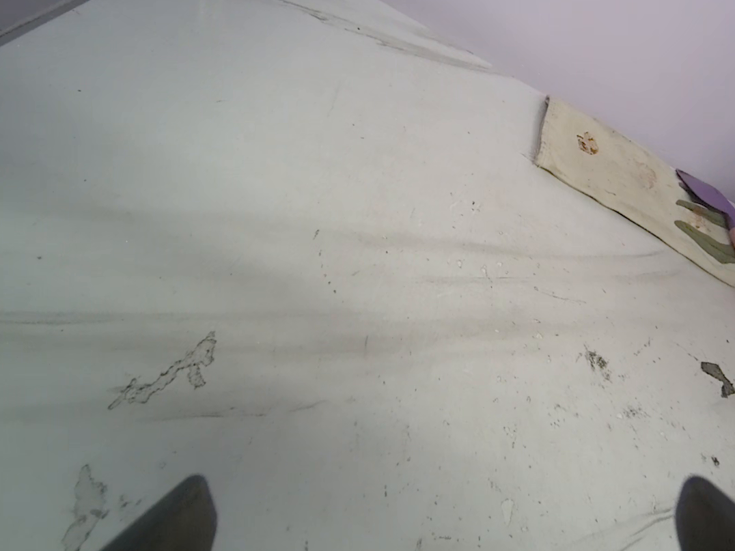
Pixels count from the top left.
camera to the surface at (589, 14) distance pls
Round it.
43 centimeters.
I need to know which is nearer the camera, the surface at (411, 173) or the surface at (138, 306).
The surface at (138, 306).
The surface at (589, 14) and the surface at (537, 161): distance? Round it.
18 centimeters.
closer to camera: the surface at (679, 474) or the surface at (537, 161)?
The surface at (679, 474).
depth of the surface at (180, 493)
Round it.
10 centimeters.
